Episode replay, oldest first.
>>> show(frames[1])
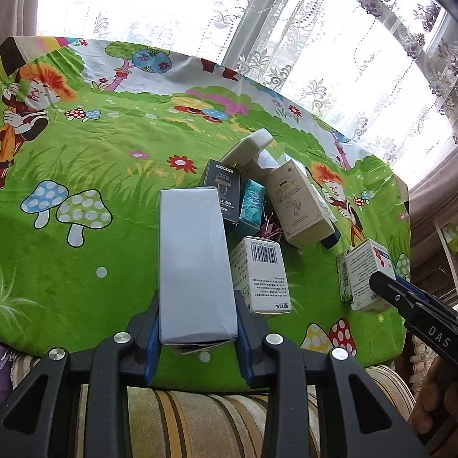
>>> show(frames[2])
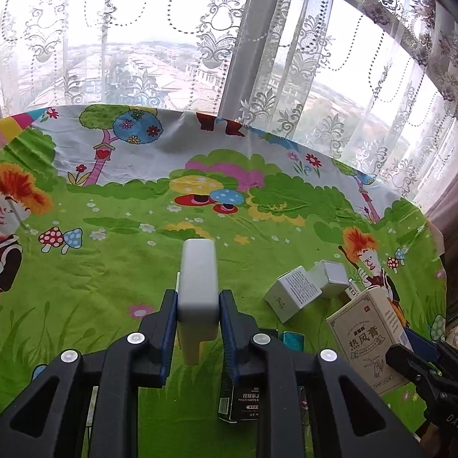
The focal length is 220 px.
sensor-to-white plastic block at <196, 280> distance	120 mm.
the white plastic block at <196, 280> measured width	22 mm.
